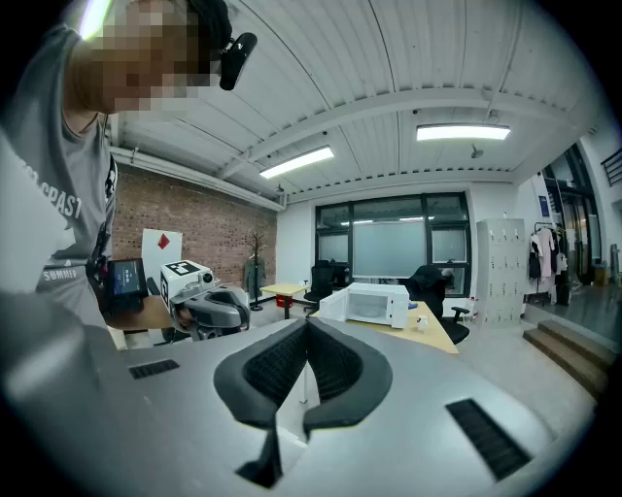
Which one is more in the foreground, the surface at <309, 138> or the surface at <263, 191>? surface at <309, 138>
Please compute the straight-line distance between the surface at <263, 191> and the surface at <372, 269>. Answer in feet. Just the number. 11.0
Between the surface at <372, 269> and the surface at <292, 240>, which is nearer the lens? surface at <372, 269>
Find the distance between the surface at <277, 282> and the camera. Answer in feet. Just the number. 13.6
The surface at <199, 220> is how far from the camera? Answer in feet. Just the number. 7.8
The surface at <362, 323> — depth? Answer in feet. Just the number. 3.3
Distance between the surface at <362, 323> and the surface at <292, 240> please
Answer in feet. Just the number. 10.5
